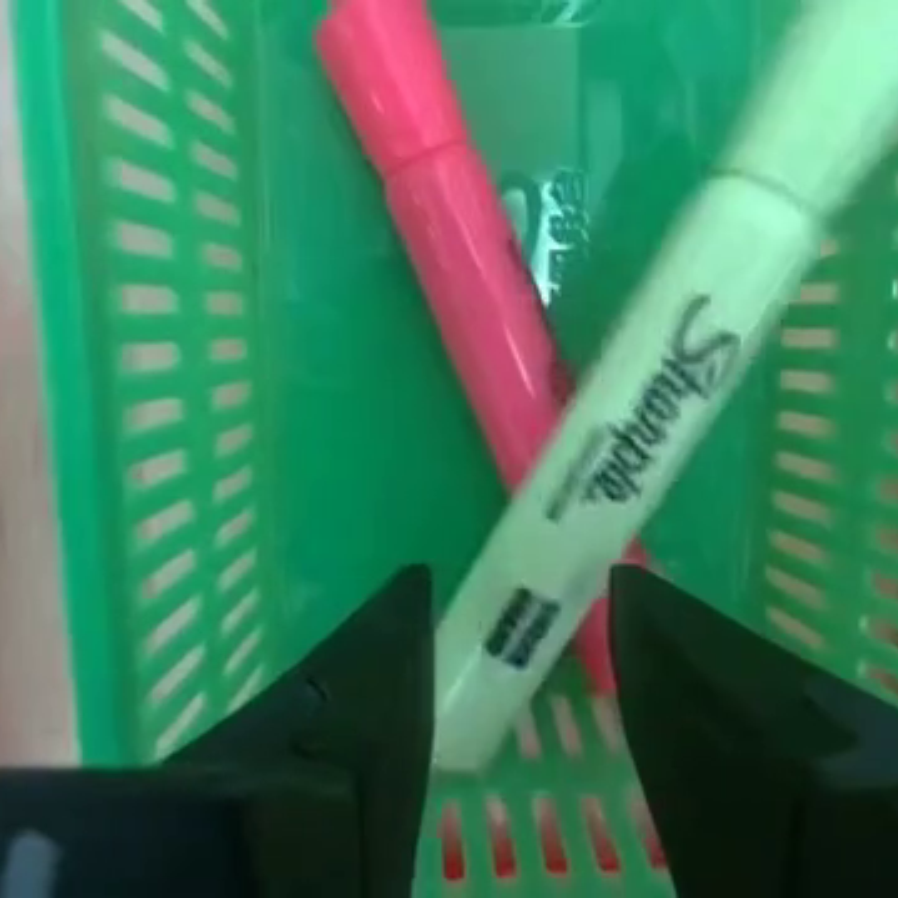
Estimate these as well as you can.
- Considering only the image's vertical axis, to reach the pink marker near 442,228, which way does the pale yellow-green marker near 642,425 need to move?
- Up
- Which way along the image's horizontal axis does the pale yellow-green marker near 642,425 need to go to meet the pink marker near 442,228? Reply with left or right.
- Left
